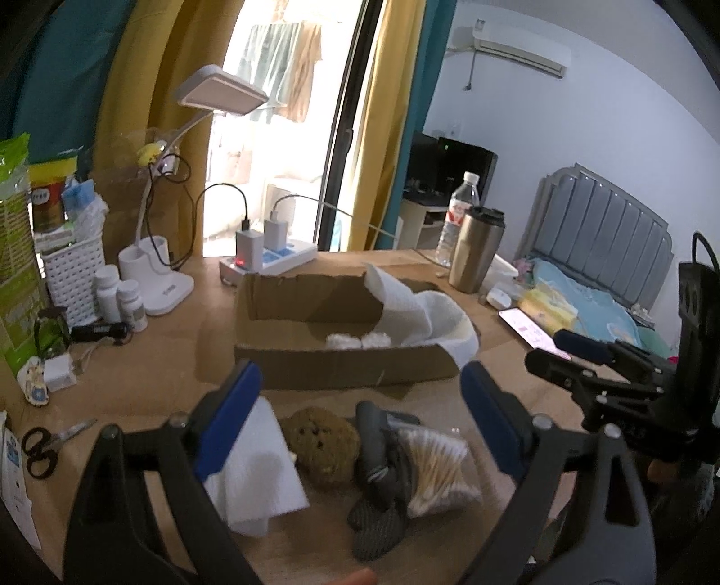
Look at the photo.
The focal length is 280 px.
(1) Which of the point at (479, 412) and the point at (420, 188) is the camera farther from?
Solution: the point at (420, 188)
(2) Which is at less depth: the point at (164, 287) or the point at (252, 348)?
Solution: the point at (252, 348)
(3) Please tell me whether the point at (442, 193) or the point at (538, 332) is farther from the camera.
Solution: the point at (442, 193)
(4) Taking depth into account, what's the distance between the point at (496, 106) and the point at (538, 332)? Roughly is fine. Spell it out.
Solution: two hundred thirteen centimetres
(5) Depth of the point at (496, 106) from the viewer? Roughly is fine. Spell it out.
Solution: one hundred sixty-four centimetres
(6) how far between the point at (442, 193) and the point at (252, 348)
Roughly is fine. Spell it out.
Solution: one hundred ninety-three centimetres
